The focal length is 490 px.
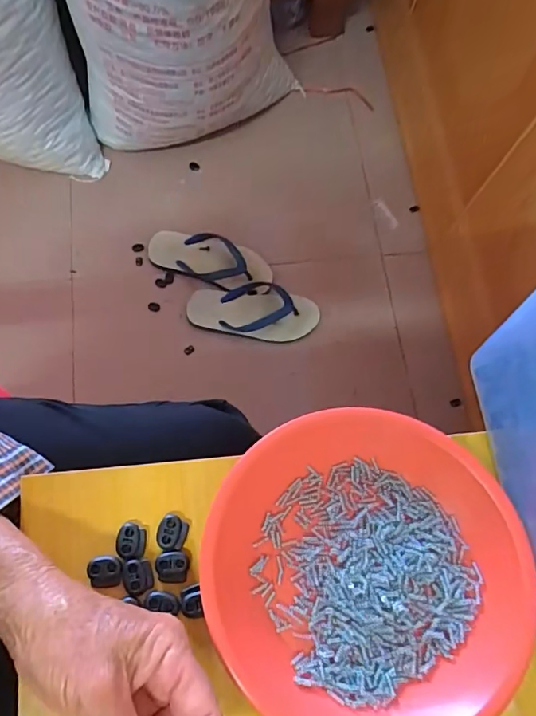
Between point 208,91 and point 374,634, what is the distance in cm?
82.2

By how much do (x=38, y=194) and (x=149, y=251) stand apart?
0.275m

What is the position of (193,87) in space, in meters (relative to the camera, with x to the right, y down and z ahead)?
(-0.128, -0.434, 0.823)

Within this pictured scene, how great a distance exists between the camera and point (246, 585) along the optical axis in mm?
297

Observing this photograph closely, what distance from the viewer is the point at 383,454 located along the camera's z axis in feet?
1.100

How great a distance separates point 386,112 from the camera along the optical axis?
1082 mm

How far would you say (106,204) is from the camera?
3.238 feet

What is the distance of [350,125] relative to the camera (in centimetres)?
106.7

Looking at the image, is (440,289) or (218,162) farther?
(218,162)

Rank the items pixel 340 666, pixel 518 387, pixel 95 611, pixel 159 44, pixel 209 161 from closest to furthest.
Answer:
pixel 95 611 → pixel 340 666 → pixel 518 387 → pixel 159 44 → pixel 209 161

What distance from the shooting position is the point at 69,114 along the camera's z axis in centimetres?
89.1

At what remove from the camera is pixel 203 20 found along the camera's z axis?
0.714 m

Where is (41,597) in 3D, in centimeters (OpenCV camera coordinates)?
(-12.1, 12.8, 23.8)

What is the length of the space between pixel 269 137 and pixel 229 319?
1.342 feet

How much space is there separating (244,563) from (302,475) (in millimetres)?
69

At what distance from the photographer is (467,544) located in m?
0.321

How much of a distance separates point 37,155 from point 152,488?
81.3 centimetres

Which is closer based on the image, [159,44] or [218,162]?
[159,44]

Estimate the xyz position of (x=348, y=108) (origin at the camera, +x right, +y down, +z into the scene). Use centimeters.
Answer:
(15.6, -50.7, 107.9)

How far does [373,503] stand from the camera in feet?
1.068

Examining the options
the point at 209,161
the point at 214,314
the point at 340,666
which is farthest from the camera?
the point at 209,161

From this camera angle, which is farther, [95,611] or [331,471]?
[331,471]

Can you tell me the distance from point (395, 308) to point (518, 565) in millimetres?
665
